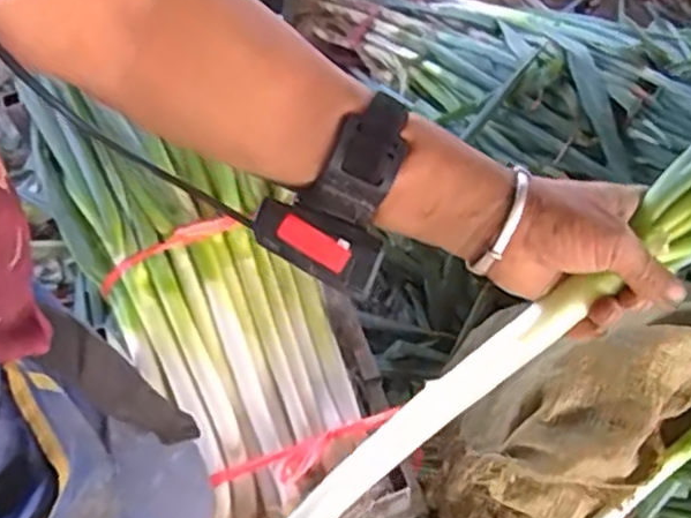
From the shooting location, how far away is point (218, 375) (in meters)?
0.935

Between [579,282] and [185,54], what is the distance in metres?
0.253

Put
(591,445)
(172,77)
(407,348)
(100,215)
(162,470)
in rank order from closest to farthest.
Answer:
(172,77), (162,470), (591,445), (100,215), (407,348)

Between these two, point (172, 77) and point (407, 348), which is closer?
point (172, 77)

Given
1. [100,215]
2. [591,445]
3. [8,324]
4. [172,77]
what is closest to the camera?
[8,324]

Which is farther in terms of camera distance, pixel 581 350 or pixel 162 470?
pixel 581 350

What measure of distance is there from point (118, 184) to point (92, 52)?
0.636 meters

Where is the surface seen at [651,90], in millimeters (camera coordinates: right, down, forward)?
(465, -256, 1164)

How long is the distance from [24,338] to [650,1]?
1661 millimetres

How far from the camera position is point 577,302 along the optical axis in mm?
461

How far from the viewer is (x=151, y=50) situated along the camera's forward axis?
375 mm

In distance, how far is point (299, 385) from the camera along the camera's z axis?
0.948 metres

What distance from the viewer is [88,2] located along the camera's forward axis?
0.351 m

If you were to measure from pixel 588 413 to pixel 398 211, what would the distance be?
523 millimetres

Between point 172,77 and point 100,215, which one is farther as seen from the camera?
point 100,215

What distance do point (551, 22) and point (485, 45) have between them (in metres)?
0.124

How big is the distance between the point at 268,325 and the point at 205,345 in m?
0.078

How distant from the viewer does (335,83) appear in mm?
406

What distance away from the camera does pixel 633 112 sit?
1.170 m

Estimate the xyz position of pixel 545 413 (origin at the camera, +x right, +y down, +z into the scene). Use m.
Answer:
(0.224, 0.173, 0.847)

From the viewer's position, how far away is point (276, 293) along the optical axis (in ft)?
3.252

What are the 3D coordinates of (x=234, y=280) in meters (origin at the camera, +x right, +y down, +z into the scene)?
(-0.136, 0.029, 0.986)

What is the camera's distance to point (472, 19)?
1434 mm
